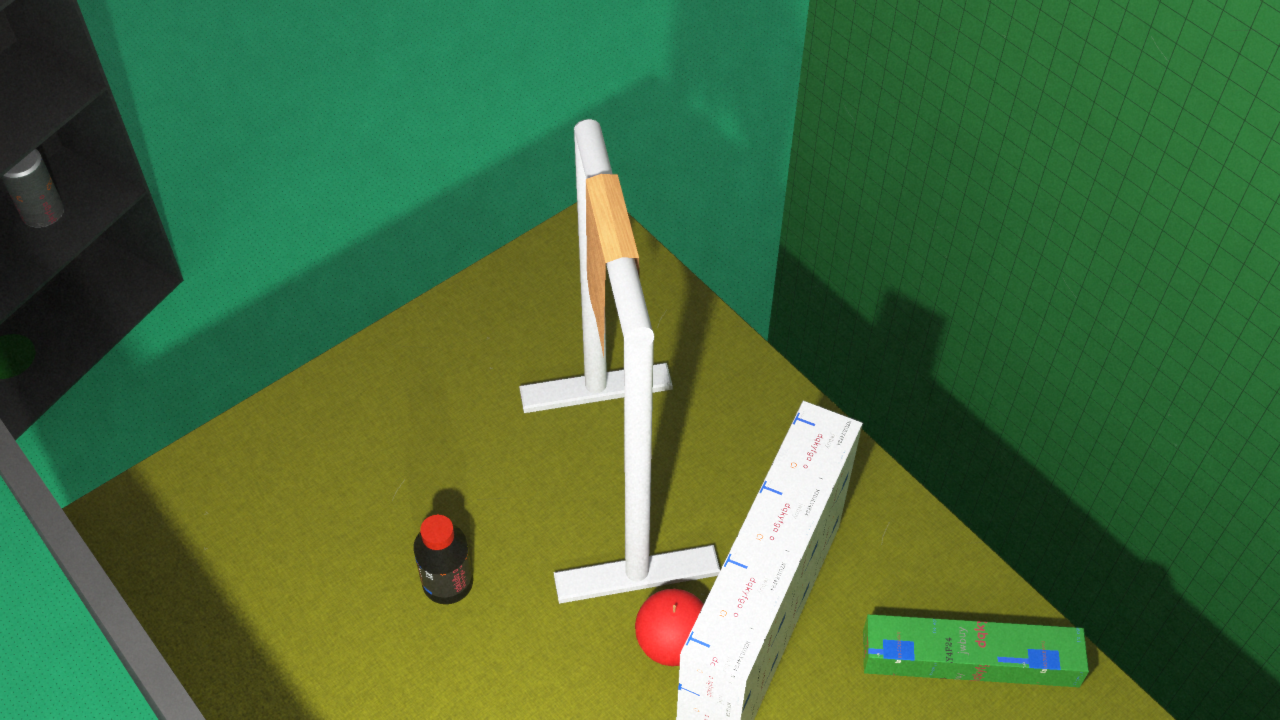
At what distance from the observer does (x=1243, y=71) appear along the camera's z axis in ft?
4.467

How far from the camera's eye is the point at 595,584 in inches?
57.09

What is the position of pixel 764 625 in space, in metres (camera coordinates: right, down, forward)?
(0.102, 0.218, 1.230)

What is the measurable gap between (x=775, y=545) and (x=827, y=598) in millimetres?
208

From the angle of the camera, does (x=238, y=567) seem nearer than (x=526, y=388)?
Yes

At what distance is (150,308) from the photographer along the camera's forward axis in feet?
8.354

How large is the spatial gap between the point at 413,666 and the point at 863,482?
1.600 ft

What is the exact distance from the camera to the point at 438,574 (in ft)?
4.594

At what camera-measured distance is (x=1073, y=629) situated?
139.8 centimetres

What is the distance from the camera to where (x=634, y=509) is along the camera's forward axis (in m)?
1.342

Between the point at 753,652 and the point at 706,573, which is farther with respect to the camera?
the point at 706,573

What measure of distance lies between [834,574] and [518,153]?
1.490 m

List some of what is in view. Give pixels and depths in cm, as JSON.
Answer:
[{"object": "box", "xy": [769, 570], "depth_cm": 126.0}]

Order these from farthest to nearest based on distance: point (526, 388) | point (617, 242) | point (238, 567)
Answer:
1. point (526, 388)
2. point (238, 567)
3. point (617, 242)

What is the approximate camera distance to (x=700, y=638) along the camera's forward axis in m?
1.223

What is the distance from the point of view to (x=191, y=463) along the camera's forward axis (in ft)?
5.063

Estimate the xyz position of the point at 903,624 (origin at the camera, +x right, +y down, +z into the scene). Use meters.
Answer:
(0.247, 0.248, 1.400)

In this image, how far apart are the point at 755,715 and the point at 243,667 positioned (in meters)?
0.483
